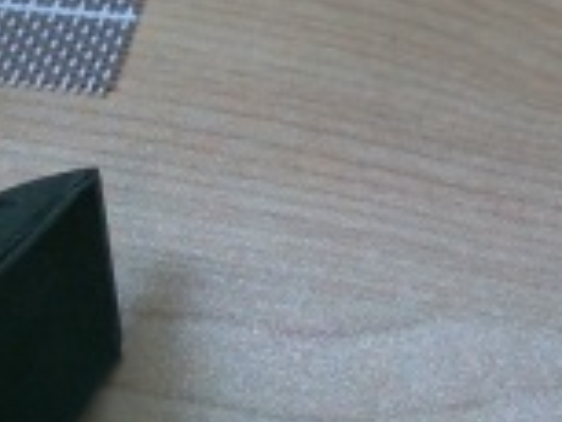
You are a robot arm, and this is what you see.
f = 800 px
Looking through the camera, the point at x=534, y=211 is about 0.101 m away.
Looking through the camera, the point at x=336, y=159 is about 0.108 m away.
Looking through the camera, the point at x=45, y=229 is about 0.079 m away.
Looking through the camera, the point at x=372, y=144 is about 0.108 m away.
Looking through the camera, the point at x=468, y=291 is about 0.099 m away.
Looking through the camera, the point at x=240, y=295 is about 0.104 m away.
